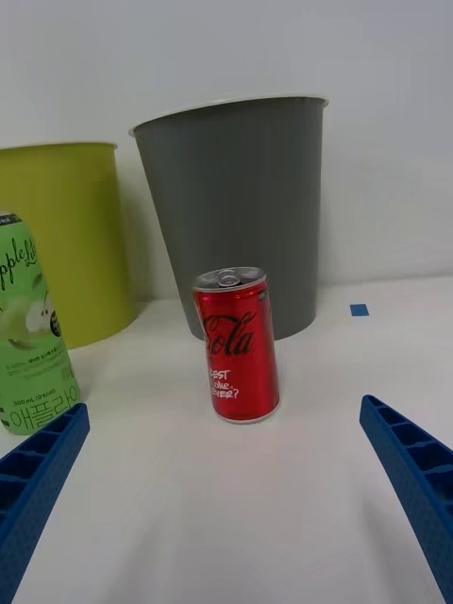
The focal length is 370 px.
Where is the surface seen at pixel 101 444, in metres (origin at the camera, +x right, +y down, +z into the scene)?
(-0.091, 0.104, 0.271)

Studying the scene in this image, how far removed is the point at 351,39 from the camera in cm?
43.4

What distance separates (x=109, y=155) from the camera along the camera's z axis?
17.41 inches

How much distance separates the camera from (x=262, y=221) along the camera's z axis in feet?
1.135

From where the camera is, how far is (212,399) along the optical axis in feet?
0.922

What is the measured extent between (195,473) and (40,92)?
0.534 metres

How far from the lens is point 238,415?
26.7cm

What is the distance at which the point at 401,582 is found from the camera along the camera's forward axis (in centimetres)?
15.8

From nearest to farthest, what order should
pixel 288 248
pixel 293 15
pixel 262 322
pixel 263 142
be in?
pixel 262 322, pixel 263 142, pixel 288 248, pixel 293 15

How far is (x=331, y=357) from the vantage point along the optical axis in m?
0.347

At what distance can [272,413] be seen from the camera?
0.279 m

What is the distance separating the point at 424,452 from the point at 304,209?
28.4 cm

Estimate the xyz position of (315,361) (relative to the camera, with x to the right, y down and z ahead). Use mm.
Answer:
(83, 55, 342)

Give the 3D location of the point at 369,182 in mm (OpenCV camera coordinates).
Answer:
(192, -160, 489)

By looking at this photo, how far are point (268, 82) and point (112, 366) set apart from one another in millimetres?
392

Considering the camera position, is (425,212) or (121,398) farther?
(425,212)

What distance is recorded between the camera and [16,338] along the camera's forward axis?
269 millimetres

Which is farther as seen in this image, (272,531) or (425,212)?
(425,212)

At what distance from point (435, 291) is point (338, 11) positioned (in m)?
0.353

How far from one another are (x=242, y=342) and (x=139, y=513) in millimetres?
118

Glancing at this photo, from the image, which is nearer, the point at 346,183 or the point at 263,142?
the point at 263,142

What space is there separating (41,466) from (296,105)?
32.3 cm

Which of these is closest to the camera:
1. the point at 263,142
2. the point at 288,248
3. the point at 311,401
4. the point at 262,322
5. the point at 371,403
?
the point at 371,403
